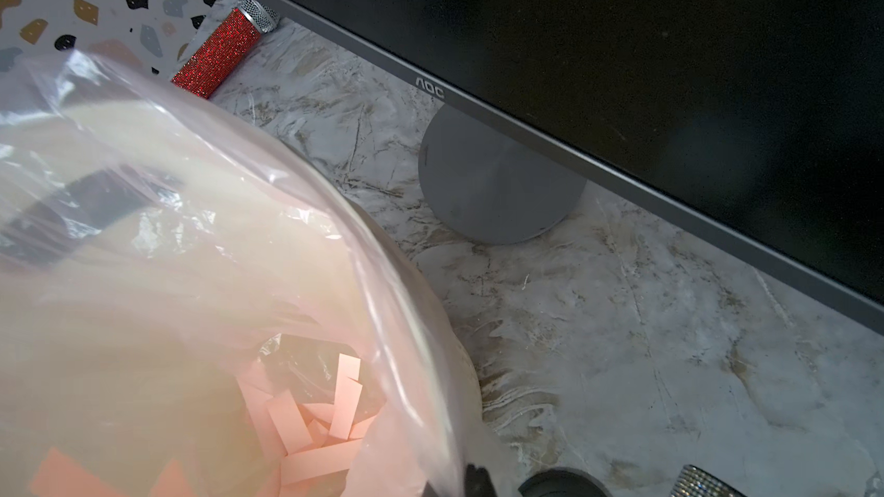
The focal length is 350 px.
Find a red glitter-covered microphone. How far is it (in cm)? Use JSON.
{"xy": [253, 19], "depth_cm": 48.6}
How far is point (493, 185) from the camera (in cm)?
40.2
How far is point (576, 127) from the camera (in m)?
0.180
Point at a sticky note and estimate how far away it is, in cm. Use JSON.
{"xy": [61, 484], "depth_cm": 19.0}
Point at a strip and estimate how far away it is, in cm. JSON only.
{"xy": [281, 405], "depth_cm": 30.1}
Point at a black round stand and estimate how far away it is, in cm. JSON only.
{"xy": [496, 191], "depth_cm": 40.0}
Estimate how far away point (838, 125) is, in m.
0.117
